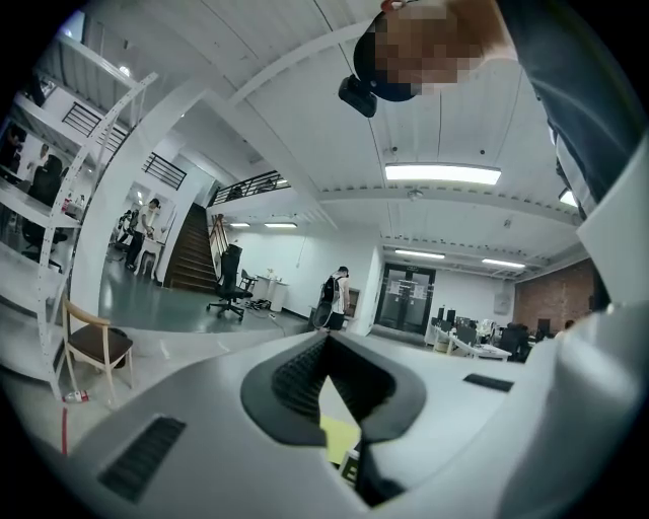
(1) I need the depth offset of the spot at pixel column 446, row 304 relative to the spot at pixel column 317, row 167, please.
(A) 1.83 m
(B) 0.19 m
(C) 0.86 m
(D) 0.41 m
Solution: A
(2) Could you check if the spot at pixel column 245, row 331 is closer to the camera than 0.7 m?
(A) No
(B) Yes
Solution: A
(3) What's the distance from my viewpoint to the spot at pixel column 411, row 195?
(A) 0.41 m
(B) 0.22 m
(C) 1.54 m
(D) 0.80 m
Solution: C
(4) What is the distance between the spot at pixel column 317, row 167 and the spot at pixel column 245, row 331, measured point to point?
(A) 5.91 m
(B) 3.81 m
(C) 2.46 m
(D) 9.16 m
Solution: C
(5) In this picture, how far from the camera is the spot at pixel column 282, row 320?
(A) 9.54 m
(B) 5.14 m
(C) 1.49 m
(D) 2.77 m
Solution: D
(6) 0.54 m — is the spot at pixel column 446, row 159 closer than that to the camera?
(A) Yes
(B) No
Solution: B
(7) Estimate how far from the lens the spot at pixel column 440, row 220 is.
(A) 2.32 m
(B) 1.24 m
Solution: A
